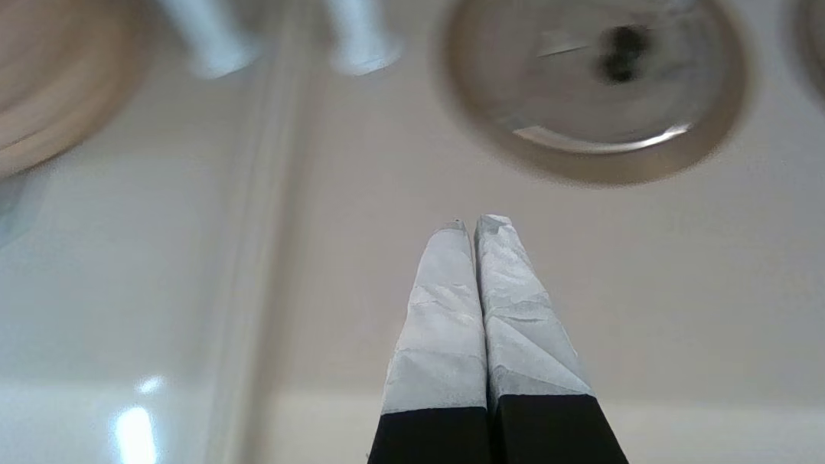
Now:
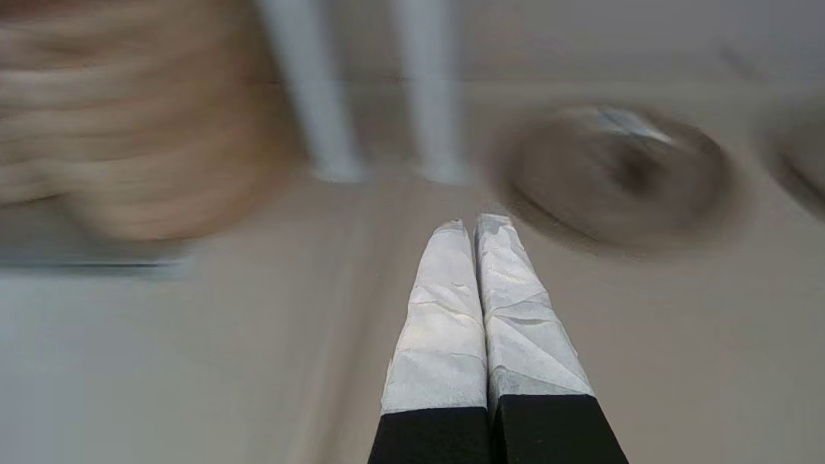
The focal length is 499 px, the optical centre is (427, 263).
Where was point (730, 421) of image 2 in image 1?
[715, 402]
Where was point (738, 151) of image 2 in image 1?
[744, 14]
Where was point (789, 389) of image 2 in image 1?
[781, 357]
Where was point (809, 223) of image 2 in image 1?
[822, 127]
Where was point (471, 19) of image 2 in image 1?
out of view
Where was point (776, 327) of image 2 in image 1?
[773, 276]
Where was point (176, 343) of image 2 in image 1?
[34, 334]
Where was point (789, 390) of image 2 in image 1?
[781, 359]
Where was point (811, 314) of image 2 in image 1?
[814, 256]
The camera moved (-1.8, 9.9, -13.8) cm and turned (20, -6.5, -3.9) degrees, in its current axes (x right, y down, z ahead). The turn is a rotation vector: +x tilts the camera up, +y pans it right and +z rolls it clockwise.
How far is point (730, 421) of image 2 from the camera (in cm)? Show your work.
In image 1: (715, 402)
Lens distortion: small
With the camera's turn undone = (715, 402) rotated by (-20, 6.5, 3.9) degrees = (847, 674)
Parallax in y = 674 - 421 = 253 px
Pixels from centre = 674 - 263 = 411 px
Depth = (focal length · move down - pixels from centre · move ahead) / parallax = (499 · 9.9 - 411 · (-13.8)) / 253 = (4940.1 - (-5671.8)) / 253 = 10611.9 / 253 = 41.9 cm
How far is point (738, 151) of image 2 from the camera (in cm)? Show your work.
In image 1: (744, 14)
Lens distortion: small
With the camera's turn undone = (744, 14) rotated by (-20, 6.5, 3.9) degrees = (803, 218)
Parallax in y = 218 - 151 = 67 px
Pixels from centre = 218 - 263 = -45 px
Depth = (focal length · move down - pixels from centre · move ahead) / parallax = (499 · 9.9 - (-45) · (-13.8)) / 67 = (4940.1 - 621) / 67 = 4319.1 / 67 = 64.5 cm
